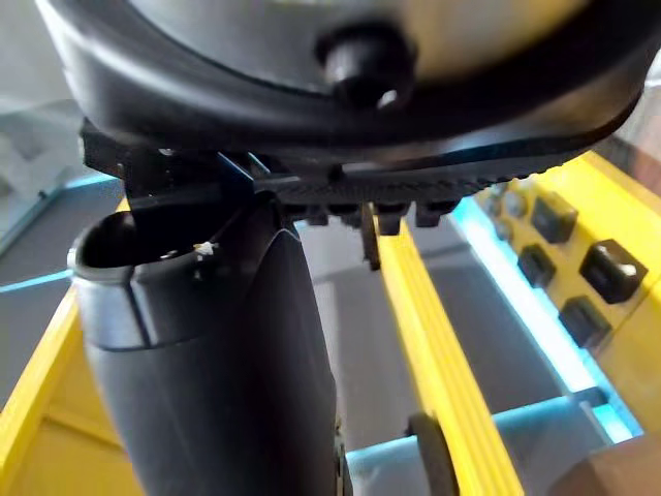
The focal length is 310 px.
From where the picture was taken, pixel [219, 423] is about 5 cm away.
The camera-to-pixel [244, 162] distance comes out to 7 cm.
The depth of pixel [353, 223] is 11 cm.
